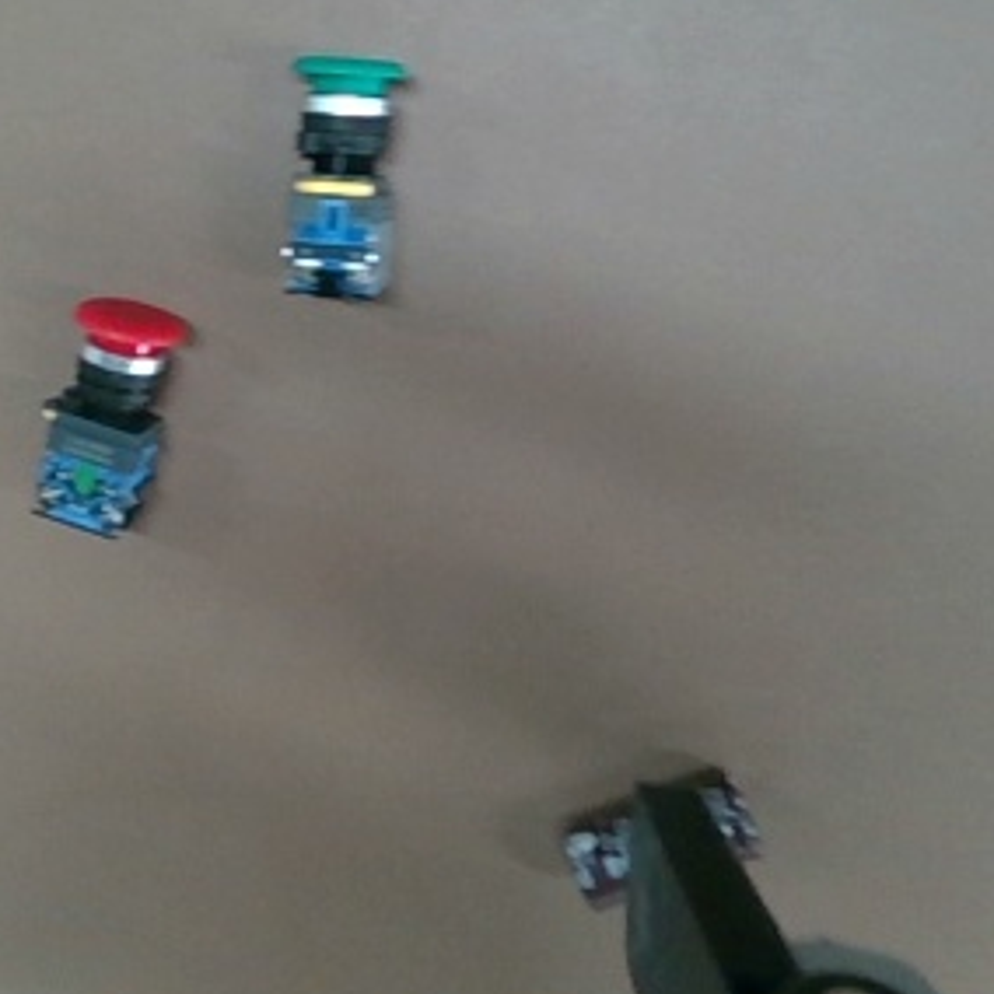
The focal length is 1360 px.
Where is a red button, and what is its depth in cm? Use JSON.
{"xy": [127, 327], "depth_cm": 46.4}
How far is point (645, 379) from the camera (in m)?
0.464
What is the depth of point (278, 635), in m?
0.498
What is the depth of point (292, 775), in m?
0.505
